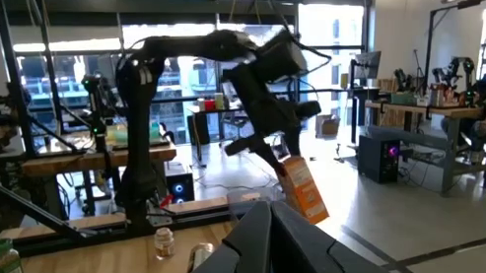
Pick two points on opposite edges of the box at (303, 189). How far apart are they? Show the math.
True span ≈ 5.9 cm
Endpoints: (286, 197), (316, 184)
Apparent span = √((316 − 286)² + (197 − 184)²) = 33 px
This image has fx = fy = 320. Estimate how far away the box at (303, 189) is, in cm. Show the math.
Depth = focal length × true span ÷ apparent span = 320 × 5.9 ÷ 33 = 57.2 cm
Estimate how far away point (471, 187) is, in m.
3.28
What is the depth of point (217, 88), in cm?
434.7
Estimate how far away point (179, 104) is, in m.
4.29
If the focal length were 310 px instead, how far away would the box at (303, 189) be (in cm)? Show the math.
Depth = focal length × true span ÷ apparent span = 310 × 5.9 ÷ 33 = 55.4 cm
